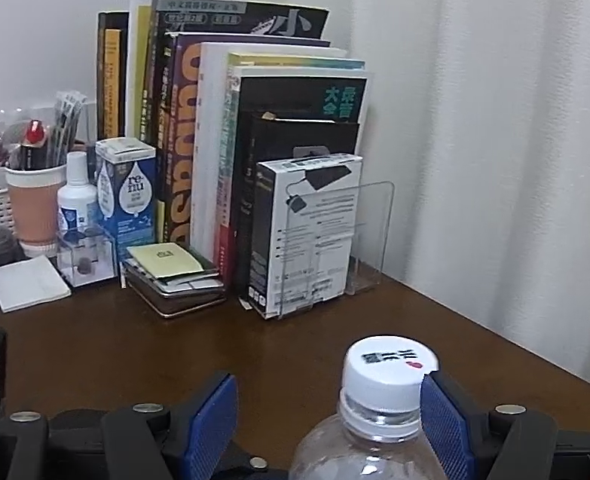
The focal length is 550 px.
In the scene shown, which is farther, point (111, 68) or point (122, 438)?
point (111, 68)

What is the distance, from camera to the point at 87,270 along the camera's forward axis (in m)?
0.572

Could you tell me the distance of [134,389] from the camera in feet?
1.419

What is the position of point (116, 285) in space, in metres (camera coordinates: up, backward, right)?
(-0.048, -0.586, -0.193)

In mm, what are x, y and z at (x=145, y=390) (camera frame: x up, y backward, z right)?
(-121, -433, -122)

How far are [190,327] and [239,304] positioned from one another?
0.065 m

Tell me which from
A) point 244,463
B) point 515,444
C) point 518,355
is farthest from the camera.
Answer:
point 518,355

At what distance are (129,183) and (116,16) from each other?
0.207m

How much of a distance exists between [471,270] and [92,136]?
18.24 inches

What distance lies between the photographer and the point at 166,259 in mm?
567

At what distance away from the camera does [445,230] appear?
0.607 meters

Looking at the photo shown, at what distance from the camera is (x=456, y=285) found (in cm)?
61.6

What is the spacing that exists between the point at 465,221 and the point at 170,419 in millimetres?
538

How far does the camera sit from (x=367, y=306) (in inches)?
23.27

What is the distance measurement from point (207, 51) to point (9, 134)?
325 millimetres

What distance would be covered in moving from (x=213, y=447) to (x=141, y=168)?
0.505 meters

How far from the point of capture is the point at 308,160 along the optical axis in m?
0.515

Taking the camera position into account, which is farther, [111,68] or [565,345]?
[111,68]

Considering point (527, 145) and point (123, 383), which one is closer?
point (123, 383)

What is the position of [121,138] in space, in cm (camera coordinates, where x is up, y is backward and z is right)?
(11.2, -59.3, -19.1)

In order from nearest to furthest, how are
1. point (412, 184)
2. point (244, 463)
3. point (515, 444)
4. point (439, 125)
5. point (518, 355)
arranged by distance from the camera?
point (515, 444), point (244, 463), point (518, 355), point (439, 125), point (412, 184)

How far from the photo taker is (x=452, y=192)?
590 millimetres

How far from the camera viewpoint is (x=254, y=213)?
519 mm
